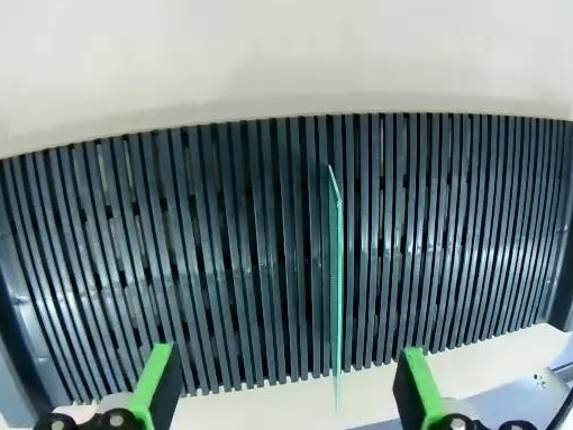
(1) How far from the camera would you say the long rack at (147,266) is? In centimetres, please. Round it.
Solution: 23 centimetres
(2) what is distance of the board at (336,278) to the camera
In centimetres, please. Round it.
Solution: 24 centimetres
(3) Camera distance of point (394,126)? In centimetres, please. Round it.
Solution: 23 centimetres
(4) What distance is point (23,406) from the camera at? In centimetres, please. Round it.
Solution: 20 centimetres
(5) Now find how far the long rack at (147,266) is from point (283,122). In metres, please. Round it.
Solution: 0.11 metres
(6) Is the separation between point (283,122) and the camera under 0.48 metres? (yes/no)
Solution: Yes
